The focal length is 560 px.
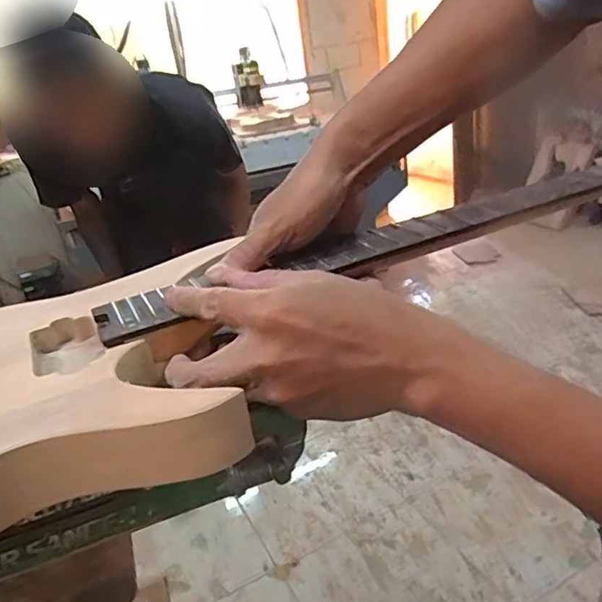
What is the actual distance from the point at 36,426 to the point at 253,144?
240.5 centimetres

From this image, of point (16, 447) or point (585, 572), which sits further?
point (585, 572)

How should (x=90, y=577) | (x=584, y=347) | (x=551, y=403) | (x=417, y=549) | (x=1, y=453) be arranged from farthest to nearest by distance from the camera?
(x=584, y=347) → (x=417, y=549) → (x=90, y=577) → (x=551, y=403) → (x=1, y=453)

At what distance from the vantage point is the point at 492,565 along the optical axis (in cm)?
130.5

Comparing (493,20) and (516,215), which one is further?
(516,215)

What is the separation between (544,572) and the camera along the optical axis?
1.266 m

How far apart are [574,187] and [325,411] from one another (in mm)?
312

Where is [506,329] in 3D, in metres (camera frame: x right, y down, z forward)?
(0.823, 0.114, 2.236)

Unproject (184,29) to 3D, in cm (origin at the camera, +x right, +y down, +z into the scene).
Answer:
(-53.9, -126.5, 264.3)

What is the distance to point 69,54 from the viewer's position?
114.7 centimetres

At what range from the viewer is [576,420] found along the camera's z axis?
0.919 feet

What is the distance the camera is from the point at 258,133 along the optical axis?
2.618 metres

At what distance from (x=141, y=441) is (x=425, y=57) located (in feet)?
1.087

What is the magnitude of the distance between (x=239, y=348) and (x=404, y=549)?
127.1cm

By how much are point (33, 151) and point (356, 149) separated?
1088mm

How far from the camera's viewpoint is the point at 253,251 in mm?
385

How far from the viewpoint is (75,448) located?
265 mm

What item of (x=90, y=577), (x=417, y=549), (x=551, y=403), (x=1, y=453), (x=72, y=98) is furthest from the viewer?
(x=417, y=549)

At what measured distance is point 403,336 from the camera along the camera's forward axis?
12.00 inches

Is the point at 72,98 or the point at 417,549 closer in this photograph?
the point at 72,98

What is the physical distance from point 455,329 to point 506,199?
0.688ft

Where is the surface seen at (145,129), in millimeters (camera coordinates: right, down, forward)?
(-371, -409, 1351)

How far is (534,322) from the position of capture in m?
2.300
